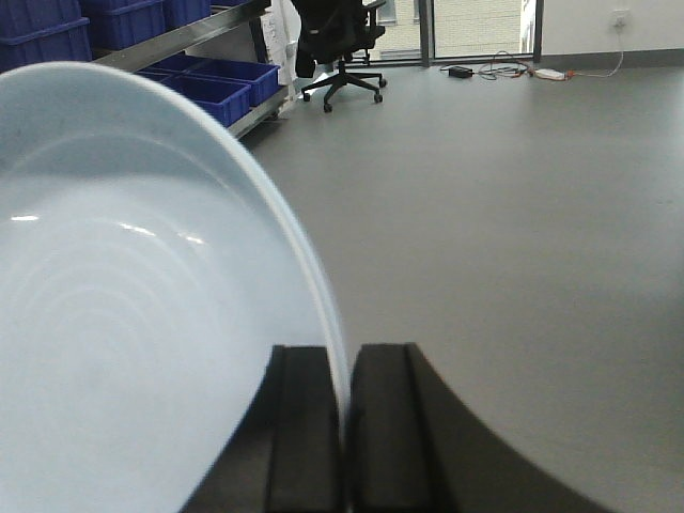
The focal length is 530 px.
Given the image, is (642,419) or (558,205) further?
(558,205)

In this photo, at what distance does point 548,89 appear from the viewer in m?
3.228

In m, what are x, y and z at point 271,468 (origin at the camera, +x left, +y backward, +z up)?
(0.010, -0.077, -0.033)

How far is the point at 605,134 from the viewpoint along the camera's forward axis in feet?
8.446

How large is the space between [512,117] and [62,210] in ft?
9.890

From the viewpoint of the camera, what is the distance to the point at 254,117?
309.5cm

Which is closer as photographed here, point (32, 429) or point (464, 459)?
point (464, 459)

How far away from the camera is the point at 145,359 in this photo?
17.0cm

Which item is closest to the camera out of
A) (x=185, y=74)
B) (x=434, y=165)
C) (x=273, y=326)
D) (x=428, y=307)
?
(x=273, y=326)

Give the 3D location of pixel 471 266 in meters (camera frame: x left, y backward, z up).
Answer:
(-0.449, -1.815, -0.097)

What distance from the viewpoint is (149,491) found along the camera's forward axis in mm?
176

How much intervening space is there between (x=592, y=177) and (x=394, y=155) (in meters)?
0.928

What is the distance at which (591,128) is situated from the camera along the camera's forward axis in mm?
2655

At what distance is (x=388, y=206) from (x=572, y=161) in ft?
2.853

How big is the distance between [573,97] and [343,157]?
4.585ft

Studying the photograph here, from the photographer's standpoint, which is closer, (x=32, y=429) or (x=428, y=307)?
(x=32, y=429)

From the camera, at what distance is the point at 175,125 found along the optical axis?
0.147 metres

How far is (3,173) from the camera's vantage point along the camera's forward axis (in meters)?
0.166

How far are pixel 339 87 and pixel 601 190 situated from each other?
2.084 meters

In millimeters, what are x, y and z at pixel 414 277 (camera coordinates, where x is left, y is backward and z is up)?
(-249, -1806, -133)

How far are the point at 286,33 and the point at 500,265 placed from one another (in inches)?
105.06

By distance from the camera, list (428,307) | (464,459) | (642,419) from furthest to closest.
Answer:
(428,307), (642,419), (464,459)

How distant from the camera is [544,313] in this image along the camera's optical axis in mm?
1576
